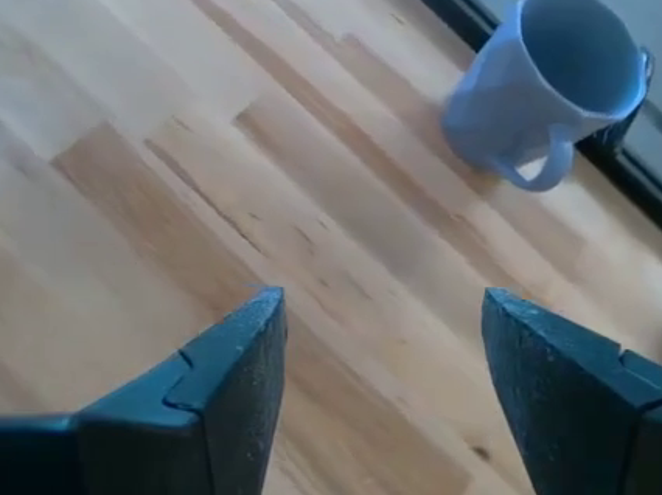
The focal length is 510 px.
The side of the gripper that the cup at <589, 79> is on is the right.
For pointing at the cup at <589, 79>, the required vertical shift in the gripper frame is up.
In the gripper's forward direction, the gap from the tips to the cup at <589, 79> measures 0.232 m.
